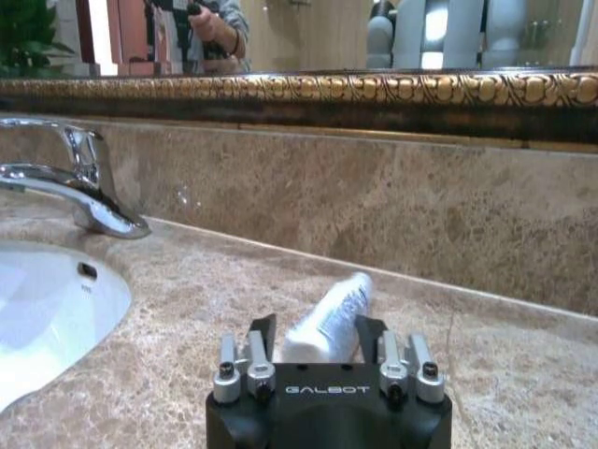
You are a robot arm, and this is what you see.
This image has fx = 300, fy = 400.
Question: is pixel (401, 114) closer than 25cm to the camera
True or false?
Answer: False

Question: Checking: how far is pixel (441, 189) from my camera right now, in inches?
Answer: ~13.4in

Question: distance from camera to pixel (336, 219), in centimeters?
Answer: ~39.7cm

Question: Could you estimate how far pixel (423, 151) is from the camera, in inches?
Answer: ~13.5in

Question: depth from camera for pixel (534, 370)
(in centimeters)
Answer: ~23.9cm

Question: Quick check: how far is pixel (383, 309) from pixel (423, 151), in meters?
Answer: ~0.143m

